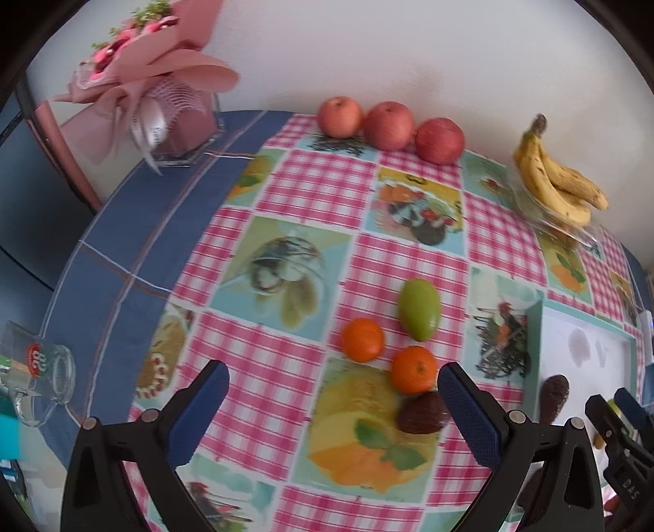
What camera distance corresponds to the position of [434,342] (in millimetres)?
210

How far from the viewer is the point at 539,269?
236 mm

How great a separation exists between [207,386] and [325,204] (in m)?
0.234

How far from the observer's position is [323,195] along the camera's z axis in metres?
0.277

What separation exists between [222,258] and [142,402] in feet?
0.579

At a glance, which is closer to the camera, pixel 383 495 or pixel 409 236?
pixel 383 495

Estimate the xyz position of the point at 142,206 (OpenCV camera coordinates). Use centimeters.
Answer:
(-28.7, -12.3, 28.7)

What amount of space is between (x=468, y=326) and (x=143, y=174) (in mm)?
540

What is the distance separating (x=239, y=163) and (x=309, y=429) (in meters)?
0.344

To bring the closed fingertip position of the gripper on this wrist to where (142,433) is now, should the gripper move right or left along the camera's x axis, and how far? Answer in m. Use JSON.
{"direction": "left", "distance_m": 0.058}

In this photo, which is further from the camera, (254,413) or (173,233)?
(173,233)

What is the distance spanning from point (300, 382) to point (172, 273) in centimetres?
18.2

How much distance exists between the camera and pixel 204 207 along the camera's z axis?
0.278 metres

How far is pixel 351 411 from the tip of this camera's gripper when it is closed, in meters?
0.087

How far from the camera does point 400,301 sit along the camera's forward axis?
0.203 m

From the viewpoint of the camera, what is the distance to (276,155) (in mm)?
311

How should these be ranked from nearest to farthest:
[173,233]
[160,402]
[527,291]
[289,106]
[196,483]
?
1. [196,483]
2. [160,402]
3. [527,291]
4. [173,233]
5. [289,106]

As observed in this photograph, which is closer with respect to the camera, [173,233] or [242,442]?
[242,442]

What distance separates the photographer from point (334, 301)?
0.227m

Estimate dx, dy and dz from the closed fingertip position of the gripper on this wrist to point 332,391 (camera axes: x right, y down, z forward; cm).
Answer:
(0.2, 5.0, 6.2)

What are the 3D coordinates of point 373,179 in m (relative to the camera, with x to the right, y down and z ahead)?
(0.053, -0.136, 0.290)

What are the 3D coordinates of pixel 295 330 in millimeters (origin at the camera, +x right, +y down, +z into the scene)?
(-31, 37, 215)

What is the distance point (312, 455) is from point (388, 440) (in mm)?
63

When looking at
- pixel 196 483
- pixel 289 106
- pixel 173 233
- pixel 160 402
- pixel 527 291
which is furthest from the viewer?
pixel 289 106

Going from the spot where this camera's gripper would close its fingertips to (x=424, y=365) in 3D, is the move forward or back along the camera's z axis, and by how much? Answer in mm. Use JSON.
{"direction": "forward", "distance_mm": 41}

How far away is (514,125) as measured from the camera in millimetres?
268

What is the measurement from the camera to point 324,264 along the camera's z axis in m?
0.242
